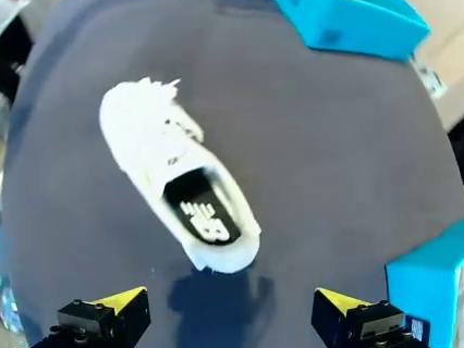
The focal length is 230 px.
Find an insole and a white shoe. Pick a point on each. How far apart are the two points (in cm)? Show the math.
Insole: at (200, 212), depth ≈ 24.7 cm
White shoe: at (169, 136), depth ≈ 20.5 cm
Difference across the image ≈ 7.8 cm
Depth difference = 24.7 - 20.5 = 4.2 cm
Distance = √(difference across the image² + depth difference²) = √(7.8² + 4.2²) = 8.9 cm
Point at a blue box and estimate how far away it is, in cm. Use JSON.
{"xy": [424, 277], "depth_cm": 21.0}
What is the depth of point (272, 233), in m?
0.294
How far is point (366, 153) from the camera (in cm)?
31.9
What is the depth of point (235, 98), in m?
0.318
